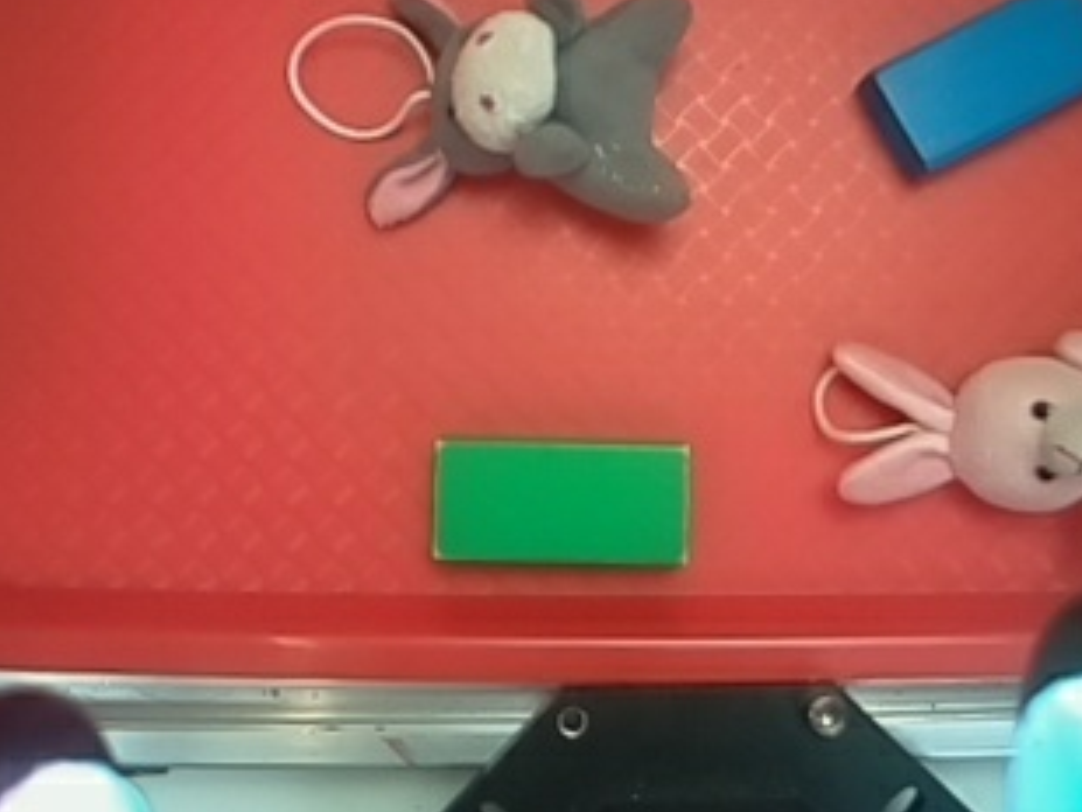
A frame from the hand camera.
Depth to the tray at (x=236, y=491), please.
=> 0.287m
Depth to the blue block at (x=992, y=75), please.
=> 0.287m
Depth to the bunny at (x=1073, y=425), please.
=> 0.261m
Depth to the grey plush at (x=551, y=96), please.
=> 0.271m
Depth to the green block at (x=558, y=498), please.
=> 0.277m
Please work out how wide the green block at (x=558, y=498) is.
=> 0.030m
